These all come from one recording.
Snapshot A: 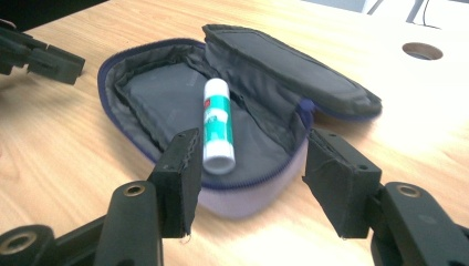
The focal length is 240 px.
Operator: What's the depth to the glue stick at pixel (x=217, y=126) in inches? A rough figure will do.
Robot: 8 inches
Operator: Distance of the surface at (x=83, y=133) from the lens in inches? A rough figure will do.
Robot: 9 inches
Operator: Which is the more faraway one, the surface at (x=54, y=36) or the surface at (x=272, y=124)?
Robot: the surface at (x=54, y=36)
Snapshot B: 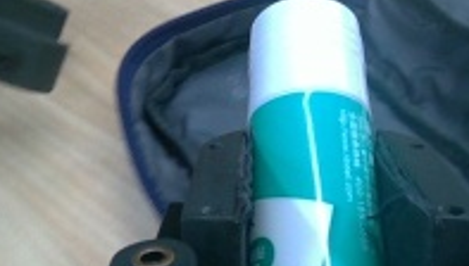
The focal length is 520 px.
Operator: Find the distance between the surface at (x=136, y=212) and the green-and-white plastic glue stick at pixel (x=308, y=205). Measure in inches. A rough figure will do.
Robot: 6 inches
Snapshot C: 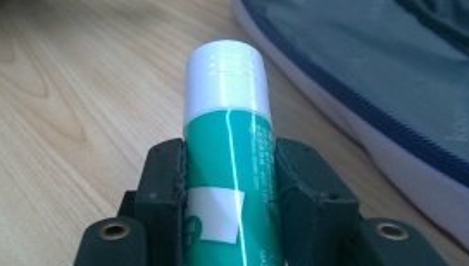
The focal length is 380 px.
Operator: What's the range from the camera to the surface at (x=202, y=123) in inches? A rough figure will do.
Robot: 4 inches
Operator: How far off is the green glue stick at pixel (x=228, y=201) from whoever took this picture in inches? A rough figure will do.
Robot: 3 inches
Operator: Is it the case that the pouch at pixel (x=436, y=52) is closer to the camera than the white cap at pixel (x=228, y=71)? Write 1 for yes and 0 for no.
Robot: 0
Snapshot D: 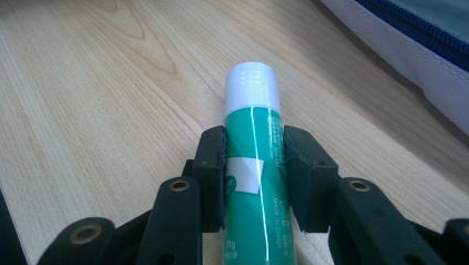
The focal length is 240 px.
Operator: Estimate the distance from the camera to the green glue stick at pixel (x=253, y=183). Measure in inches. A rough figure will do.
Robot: 3 inches
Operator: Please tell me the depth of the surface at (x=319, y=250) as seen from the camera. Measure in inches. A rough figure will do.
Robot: 4 inches
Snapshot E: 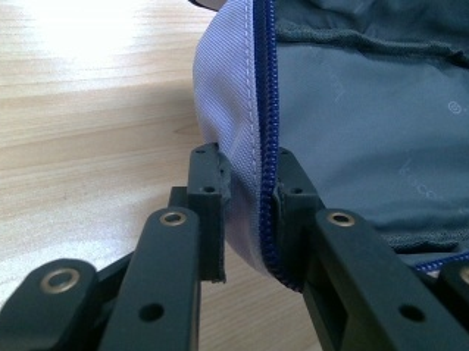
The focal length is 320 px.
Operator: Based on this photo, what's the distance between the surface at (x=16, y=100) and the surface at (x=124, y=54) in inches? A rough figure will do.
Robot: 3 inches
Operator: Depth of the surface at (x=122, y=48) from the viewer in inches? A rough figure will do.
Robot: 10 inches
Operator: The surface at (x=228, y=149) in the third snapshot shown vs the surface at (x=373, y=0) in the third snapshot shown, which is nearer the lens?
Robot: the surface at (x=228, y=149) in the third snapshot shown
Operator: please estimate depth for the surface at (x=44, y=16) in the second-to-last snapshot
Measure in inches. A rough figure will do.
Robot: 7 inches
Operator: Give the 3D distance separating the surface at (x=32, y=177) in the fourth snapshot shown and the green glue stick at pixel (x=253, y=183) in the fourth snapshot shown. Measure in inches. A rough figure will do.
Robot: 4 inches
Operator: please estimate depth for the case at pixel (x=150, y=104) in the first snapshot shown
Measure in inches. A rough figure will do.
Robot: 10 inches
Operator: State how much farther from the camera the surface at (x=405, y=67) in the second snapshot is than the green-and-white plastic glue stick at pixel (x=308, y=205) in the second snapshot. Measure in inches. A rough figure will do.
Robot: 6 inches
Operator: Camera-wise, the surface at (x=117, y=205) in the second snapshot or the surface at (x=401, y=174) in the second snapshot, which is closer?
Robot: the surface at (x=401, y=174) in the second snapshot
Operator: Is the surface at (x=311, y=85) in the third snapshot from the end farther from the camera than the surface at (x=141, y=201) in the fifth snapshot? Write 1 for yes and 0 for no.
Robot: 0
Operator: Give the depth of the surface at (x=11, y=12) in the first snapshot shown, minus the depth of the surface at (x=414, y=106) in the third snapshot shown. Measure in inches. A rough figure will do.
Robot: 10 inches
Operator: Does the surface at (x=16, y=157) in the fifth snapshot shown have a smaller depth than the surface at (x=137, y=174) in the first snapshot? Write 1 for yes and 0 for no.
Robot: 1
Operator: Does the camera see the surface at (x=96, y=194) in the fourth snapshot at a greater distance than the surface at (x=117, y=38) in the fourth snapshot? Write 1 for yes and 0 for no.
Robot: 0
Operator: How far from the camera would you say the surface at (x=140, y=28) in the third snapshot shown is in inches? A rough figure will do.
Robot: 9 inches
